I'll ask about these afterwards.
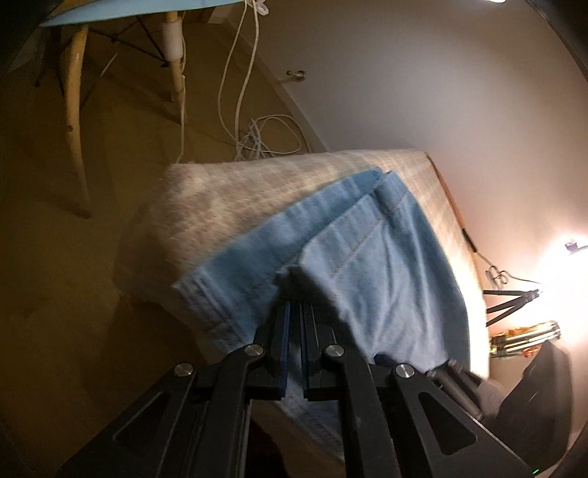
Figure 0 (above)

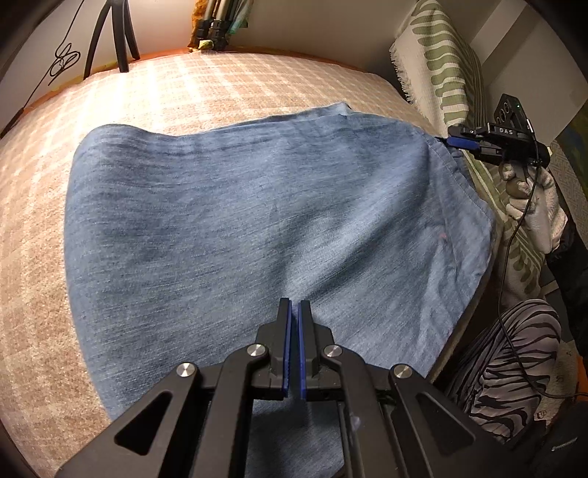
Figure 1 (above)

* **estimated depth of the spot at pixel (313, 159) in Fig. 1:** 205 mm.
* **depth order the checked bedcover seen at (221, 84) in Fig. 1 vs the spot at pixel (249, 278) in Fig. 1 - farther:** The checked bedcover seen at (221, 84) in Fig. 1.
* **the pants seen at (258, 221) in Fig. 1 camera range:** 148 mm.
